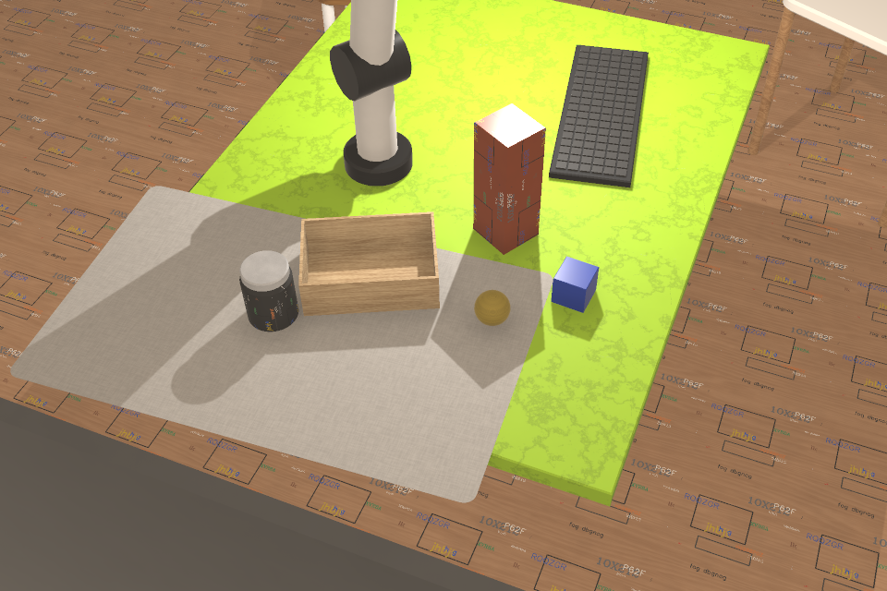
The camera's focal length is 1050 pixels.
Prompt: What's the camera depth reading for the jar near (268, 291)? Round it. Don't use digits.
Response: one hundred forty centimetres

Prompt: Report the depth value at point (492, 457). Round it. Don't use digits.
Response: one hundred thirty-three centimetres

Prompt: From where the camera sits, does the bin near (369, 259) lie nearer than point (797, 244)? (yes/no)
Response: yes

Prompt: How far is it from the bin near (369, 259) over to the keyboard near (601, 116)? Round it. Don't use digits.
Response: forty-nine centimetres

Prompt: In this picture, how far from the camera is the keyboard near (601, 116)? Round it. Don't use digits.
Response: one hundred seventy-five centimetres

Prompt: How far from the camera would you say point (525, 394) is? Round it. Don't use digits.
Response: one hundred thirty-eight centimetres

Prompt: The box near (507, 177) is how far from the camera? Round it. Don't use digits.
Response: one hundred forty-five centimetres

